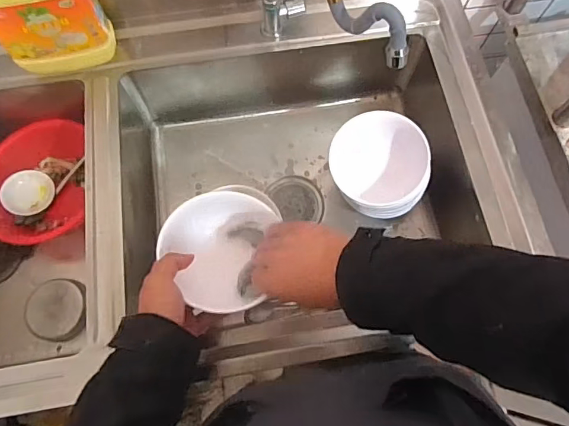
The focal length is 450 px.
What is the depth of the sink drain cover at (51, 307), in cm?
75.5
